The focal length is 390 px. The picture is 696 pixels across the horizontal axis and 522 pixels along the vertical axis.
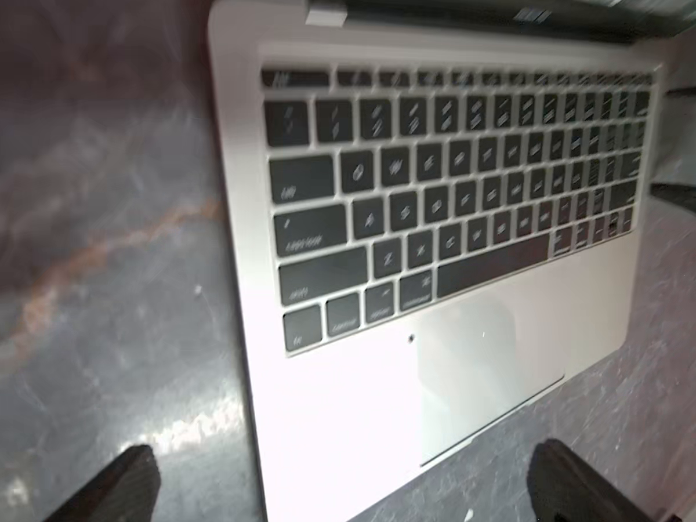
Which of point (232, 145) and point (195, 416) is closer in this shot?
point (232, 145)

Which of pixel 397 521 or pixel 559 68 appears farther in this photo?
pixel 397 521

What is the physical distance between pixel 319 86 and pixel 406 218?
2.65 inches

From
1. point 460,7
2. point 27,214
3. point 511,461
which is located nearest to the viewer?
point 27,214

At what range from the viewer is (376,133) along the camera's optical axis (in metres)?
0.16

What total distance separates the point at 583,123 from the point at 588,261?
9.1 centimetres

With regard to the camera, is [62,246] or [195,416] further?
[195,416]

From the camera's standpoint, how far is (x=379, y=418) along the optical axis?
0.20 meters

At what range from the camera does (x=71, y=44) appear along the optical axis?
0.11 meters

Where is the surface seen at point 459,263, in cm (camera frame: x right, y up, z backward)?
(5.8, -0.1, -20.5)

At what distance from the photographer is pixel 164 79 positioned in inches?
4.74

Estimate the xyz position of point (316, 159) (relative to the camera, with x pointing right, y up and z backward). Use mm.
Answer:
(-12, 37, -148)

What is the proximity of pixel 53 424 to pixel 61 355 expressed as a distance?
0.073 ft

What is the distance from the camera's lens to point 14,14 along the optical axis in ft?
0.33

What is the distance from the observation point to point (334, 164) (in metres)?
0.15

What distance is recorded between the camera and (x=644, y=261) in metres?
0.33

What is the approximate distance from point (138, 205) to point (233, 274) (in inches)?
1.57

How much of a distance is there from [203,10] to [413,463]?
0.22 metres

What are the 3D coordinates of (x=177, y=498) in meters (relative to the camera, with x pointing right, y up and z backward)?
(-0.068, -0.088, -0.159)

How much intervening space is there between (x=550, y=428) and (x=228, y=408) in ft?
0.87

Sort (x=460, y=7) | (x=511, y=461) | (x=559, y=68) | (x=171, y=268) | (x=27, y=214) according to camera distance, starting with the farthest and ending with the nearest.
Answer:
(x=511, y=461) > (x=559, y=68) > (x=460, y=7) > (x=171, y=268) > (x=27, y=214)

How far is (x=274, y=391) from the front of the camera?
0.16 metres

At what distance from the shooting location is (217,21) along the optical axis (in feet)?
0.39
